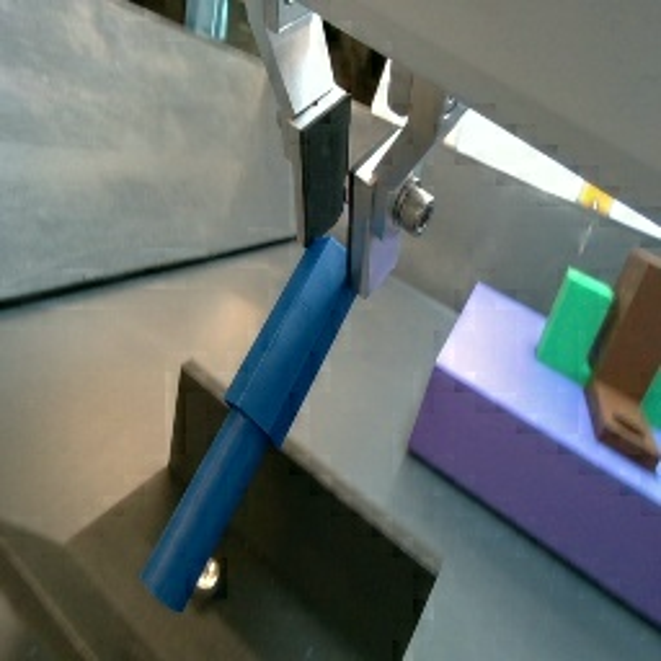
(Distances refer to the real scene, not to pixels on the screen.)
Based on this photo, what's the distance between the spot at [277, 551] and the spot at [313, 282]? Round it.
It's about 9 cm.
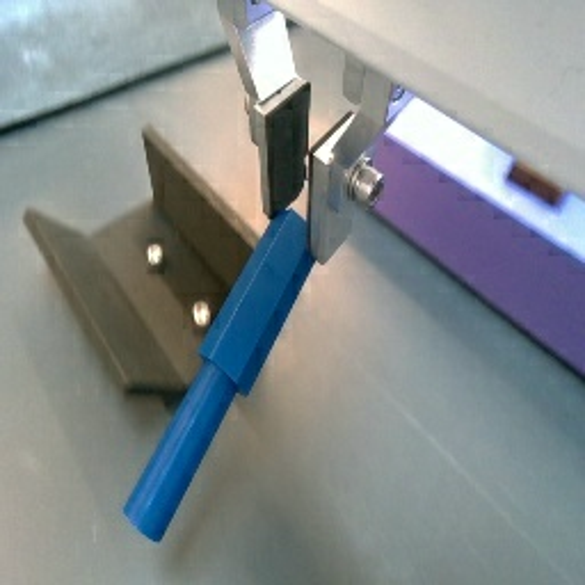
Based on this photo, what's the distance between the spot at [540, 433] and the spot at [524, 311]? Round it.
It's about 6 cm.
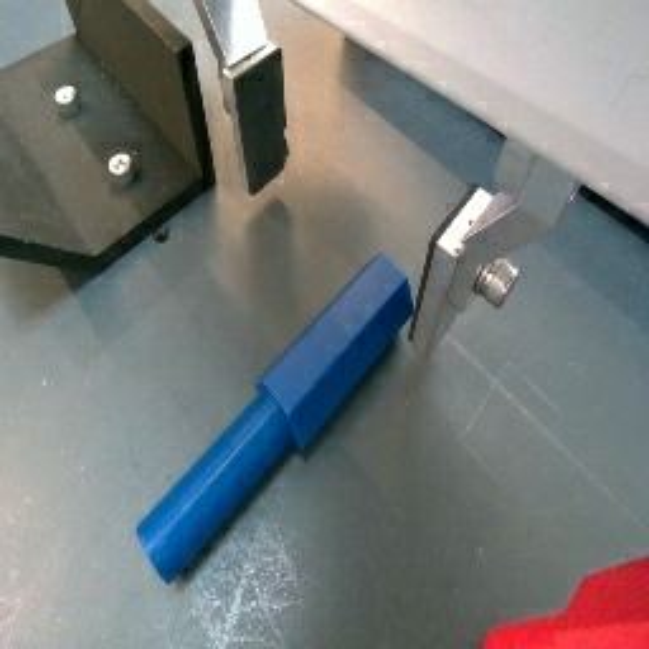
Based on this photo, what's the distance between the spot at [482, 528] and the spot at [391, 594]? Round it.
It's about 3 cm.
